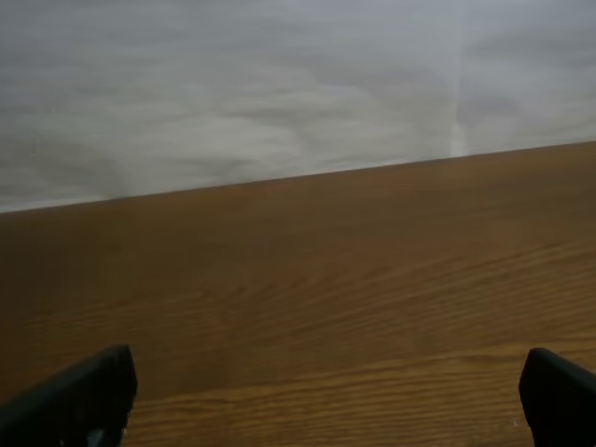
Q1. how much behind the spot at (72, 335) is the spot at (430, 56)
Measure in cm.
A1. approx. 18.1 centimeters

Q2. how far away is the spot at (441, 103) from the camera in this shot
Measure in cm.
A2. approx. 59.5 centimeters

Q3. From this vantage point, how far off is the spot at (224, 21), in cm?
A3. approx. 53.1 centimeters

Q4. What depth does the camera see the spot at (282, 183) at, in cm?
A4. approx. 61.9 centimeters

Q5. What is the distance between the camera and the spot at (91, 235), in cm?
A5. approx. 54.4 centimeters

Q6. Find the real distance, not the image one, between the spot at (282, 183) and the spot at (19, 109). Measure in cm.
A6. approx. 37.3 centimeters

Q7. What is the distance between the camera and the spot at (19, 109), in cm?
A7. approx. 57.2 centimeters

